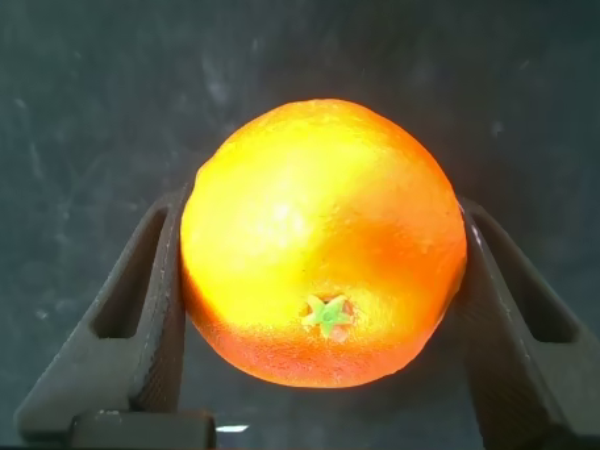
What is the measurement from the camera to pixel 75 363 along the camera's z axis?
75 mm

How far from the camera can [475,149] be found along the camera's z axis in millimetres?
181

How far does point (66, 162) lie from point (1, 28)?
53mm

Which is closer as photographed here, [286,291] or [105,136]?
[286,291]

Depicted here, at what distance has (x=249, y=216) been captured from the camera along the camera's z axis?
3.62 inches

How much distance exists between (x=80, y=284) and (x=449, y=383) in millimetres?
193

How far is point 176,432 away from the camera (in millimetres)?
64

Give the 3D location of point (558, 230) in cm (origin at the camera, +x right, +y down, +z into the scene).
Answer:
(11.7, 0.3, 19.7)

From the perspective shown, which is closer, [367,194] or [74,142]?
[367,194]

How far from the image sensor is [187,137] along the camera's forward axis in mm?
172

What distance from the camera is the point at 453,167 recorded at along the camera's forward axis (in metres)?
0.185

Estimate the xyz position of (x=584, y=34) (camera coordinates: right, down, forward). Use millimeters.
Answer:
(108, -72, 164)

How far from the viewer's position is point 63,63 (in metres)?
0.158

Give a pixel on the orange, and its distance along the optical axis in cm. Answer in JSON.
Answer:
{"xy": [321, 241], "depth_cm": 8.8}

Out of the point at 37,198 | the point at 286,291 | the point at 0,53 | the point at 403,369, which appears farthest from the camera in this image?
the point at 403,369

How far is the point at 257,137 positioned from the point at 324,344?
0.051 meters

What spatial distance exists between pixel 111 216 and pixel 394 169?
0.134m

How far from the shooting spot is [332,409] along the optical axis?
23.2cm
